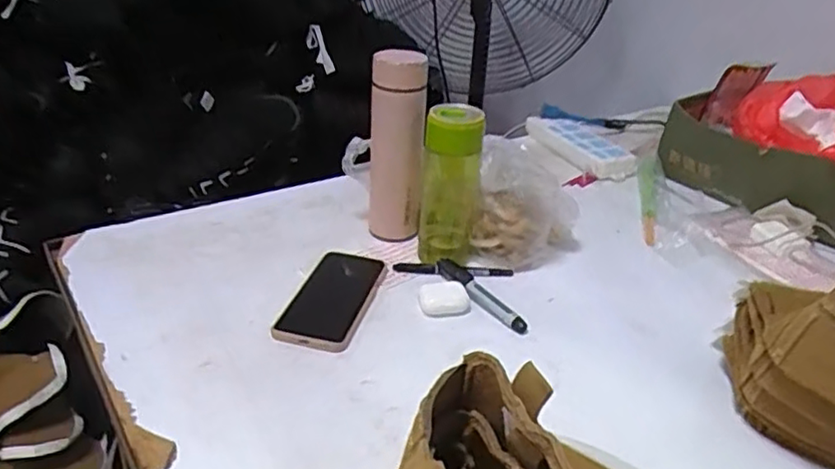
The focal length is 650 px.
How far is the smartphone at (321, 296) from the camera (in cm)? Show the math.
Edges: (354, 255), (304, 346)
Real span across the line of sight: about 11.2 cm
Apparent span = sqrt((354 - 304)^2 + (346 - 255)^2) = 104 px
Distance = focal length * real span / apparent span = 650 * 11.2 / 104 = 70.0 cm
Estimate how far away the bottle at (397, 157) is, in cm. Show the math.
Edges: (400, 49), (395, 242)
Real span across the line of sight: about 23.5 cm
Apparent span = sqrt((400 - 395)^2 + (242 - 49)^2) = 193 px
Distance = focal length * real span / apparent span = 650 * 23.5 / 193 = 79.1 cm
